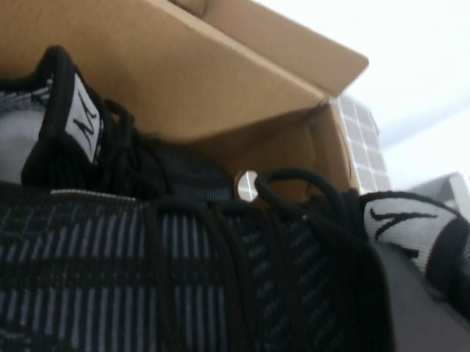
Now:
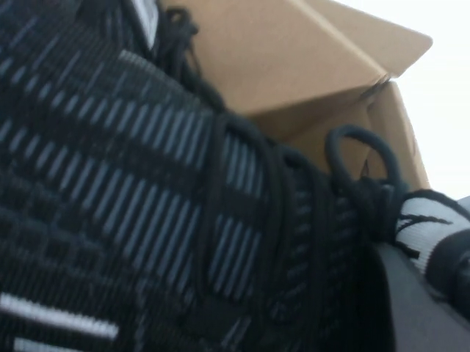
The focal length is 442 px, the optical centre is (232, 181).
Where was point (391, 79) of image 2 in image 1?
[329, 101]
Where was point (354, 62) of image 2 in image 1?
[292, 90]
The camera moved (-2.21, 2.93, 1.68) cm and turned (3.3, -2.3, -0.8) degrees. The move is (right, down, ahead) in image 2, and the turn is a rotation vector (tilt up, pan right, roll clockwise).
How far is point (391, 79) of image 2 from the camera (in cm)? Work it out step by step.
In image 1: (329, 101)
Lens distortion: small
Corrected for the turn = (329, 101) rotated by (-3.3, 2.3, 0.8) degrees = (348, 128)
Disparity in y = 128 - 79 = 49 px
Pixels from centre = 128 - 181 = -53 px
Depth = (focal length × move down - pixels from centre × move ahead) / disparity = (442 × 2.93 - (-53) × 1.68) / 49 = (1295.06 - (-89.04)) / 49 = 1384.1 / 49 = 28.2 cm
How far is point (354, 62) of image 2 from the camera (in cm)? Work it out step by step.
In image 1: (292, 90)
Lens distortion: small
Corrected for the turn = (292, 90) rotated by (-3.3, 2.3, 0.8) degrees = (311, 117)
Disparity in y = 117 - 62 = 55 px
Pixels from centre = 117 - 181 = -64 px
Depth = (focal length × move down - pixels from centre × move ahead) / disparity = (442 × 2.93 - (-64) × 1.68) / 55 = (1295.06 - (-107.52)) / 55 = 1402.58 / 55 = 25.5 cm
